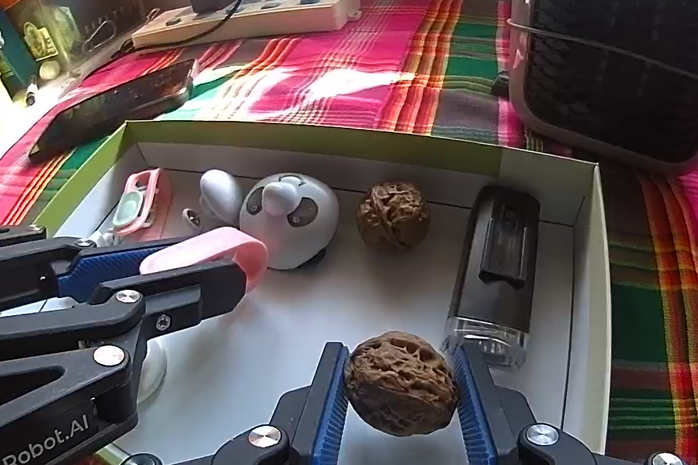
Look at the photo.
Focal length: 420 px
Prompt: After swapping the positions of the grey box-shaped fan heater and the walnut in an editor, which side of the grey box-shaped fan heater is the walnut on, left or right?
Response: right

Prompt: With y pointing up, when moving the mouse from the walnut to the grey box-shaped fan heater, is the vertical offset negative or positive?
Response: positive

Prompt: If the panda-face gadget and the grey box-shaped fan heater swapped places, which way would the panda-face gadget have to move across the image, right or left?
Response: right

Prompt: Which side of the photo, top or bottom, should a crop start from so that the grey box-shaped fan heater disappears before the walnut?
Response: top

